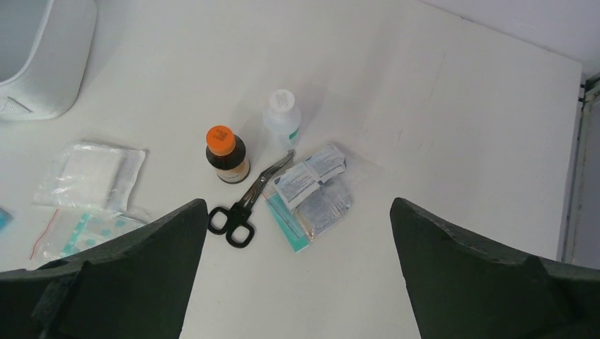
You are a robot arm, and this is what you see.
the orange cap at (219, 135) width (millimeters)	28
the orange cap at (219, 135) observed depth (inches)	12
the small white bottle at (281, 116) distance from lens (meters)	0.33
